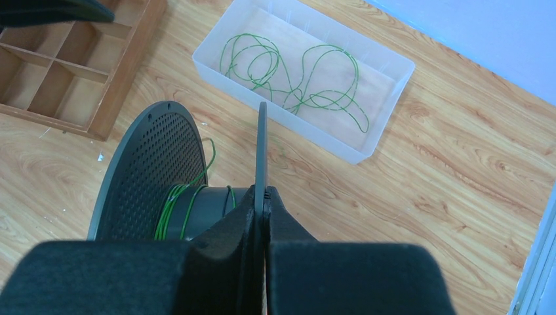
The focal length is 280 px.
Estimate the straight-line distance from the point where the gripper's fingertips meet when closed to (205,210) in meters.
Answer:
0.045

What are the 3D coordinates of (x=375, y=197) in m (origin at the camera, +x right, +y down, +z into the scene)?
(0.152, 0.063, 0.427)

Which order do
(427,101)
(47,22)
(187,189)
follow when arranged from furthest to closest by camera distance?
1. (427,101)
2. (47,22)
3. (187,189)

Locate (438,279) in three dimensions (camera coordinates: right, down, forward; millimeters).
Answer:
(19, 14, 32)

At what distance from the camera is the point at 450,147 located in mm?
454

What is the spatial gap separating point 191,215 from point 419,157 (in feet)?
1.297

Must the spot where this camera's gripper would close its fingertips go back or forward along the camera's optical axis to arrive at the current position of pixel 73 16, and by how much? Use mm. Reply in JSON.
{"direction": "forward", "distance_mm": 82}

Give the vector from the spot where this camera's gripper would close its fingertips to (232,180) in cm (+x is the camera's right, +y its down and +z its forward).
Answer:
(-5.8, 1.7, 27.2)

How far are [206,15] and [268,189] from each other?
44.9 centimetres

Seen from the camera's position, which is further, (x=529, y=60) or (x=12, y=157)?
(x=529, y=60)

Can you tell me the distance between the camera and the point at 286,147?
43.8cm

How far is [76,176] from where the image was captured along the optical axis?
408mm

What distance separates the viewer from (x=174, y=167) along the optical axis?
0.599 ft

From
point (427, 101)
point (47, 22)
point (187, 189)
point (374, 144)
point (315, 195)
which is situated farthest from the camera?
point (427, 101)

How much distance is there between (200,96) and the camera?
17.68 inches

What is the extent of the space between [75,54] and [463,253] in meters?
0.663

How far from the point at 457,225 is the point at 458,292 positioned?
0.310 feet

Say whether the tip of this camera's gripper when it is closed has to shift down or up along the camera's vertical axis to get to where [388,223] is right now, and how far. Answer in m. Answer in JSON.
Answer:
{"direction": "down", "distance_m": 0.082}

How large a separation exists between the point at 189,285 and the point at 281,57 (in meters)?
0.471

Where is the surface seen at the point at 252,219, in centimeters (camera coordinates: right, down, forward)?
(-0.8, 2.2, 9.7)

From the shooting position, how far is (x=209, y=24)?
481mm

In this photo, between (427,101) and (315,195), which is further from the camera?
(427,101)

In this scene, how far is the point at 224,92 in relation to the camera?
44.8cm

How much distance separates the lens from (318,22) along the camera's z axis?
45.1 cm

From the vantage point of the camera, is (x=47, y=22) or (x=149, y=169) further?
(x=47, y=22)

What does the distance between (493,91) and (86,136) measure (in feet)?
2.193

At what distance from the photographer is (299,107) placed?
1.475 ft
